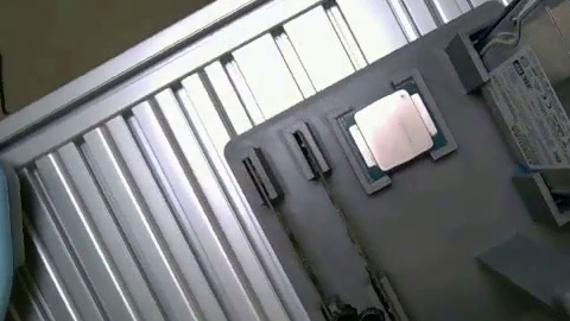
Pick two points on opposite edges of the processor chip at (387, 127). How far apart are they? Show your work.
True span ~ 4.3 cm
Endpoints: (375, 101), (405, 163)
Apparent span = sqrt((405 - 375)**2 + (163 - 101)**2) = 69 px
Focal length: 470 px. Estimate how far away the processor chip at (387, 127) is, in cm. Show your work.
Distance = focal length * true span / apparent span = 470 * 4.3 / 69 = 29.3 cm
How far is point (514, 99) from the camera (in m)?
0.249
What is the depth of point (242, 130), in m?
0.321
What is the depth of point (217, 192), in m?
0.325
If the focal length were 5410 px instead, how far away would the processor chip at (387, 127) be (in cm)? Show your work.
Distance = focal length * true span / apparent span = 5410 * 4.3 / 69 = 337.1 cm
